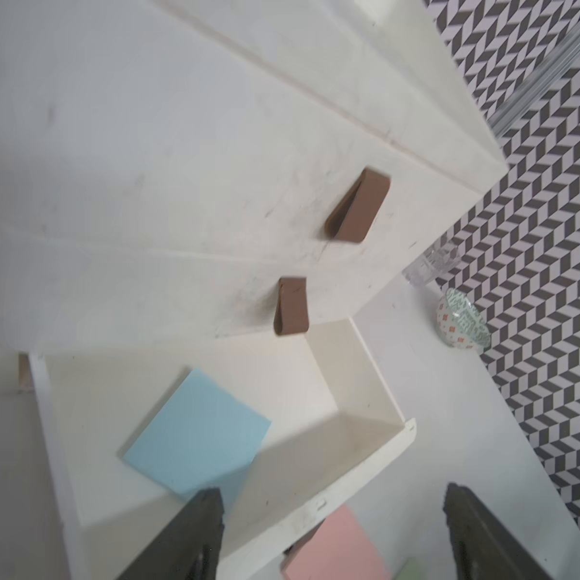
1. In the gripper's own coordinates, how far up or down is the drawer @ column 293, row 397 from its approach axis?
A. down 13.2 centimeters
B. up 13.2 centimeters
A
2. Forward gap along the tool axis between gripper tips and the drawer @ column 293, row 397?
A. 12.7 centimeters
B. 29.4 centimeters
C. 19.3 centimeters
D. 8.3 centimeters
C
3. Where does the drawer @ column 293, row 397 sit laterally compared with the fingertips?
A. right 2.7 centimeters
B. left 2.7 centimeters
B
